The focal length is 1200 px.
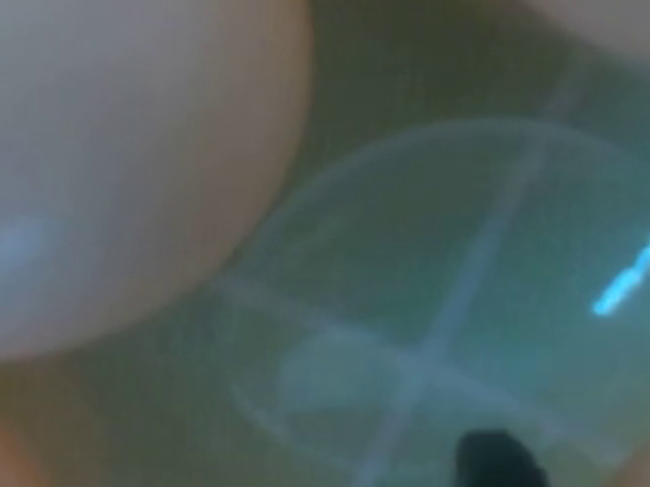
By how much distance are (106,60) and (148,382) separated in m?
0.056

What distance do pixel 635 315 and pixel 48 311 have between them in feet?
0.237

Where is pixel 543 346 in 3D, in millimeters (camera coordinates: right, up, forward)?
(26, -12, 144)

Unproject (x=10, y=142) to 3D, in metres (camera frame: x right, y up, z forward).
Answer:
(-0.026, 0.008, 0.098)

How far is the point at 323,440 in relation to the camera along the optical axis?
0.146 meters

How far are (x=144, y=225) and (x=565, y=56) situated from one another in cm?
5.8

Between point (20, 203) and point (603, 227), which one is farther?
point (603, 227)

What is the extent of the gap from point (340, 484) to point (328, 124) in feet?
0.146

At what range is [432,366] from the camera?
0.145 metres

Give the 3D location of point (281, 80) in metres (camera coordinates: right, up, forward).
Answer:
(-0.004, 0.015, 0.109)

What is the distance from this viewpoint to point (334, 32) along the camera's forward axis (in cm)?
13.7

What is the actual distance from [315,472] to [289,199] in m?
0.034

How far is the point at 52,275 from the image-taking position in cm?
10.2

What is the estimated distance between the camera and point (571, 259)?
142 millimetres

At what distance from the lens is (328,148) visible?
0.140 metres

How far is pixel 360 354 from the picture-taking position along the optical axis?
0.474ft

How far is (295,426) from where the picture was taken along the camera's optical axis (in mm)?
146

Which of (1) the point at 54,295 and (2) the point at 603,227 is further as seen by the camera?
(2) the point at 603,227

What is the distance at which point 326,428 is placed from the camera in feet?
0.479

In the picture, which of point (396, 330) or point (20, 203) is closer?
point (20, 203)
